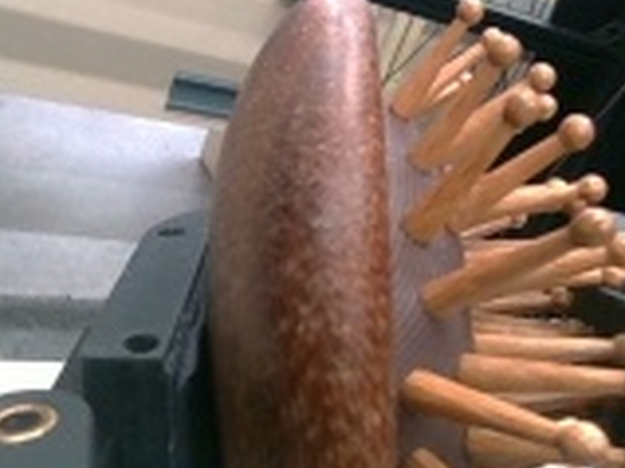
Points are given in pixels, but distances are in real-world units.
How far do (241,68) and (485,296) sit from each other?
4.490ft

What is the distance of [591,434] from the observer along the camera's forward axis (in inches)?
3.31

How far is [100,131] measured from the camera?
202.5 cm

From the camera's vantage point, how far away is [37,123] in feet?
6.383

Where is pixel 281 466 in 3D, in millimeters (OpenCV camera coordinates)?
(-3, 20, 73)

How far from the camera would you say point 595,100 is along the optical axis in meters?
1.287

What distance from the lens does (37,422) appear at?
2.94 inches

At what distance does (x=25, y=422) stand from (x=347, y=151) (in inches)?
1.48

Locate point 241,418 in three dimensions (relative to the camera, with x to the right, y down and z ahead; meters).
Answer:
(-0.006, 0.017, 0.078)

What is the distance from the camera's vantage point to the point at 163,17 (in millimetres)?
1323

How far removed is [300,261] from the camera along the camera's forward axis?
75 mm

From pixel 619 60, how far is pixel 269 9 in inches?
21.60

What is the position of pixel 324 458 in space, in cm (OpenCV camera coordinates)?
(0.1, 1.9, 7.1)

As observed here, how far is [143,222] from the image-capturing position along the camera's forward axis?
68.99 inches

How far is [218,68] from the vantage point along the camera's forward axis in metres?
1.412
